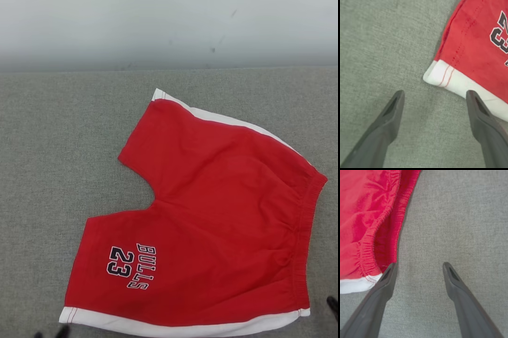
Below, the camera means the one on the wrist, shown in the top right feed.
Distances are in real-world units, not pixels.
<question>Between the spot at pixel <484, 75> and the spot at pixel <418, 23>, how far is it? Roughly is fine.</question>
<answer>It's about 7 centimetres.</answer>
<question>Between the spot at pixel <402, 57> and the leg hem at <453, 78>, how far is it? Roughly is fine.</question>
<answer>It's about 4 centimetres.</answer>
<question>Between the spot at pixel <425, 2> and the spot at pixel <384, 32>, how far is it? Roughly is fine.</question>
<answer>It's about 4 centimetres.</answer>
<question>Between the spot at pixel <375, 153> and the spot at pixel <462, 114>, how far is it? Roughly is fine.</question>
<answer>It's about 9 centimetres.</answer>
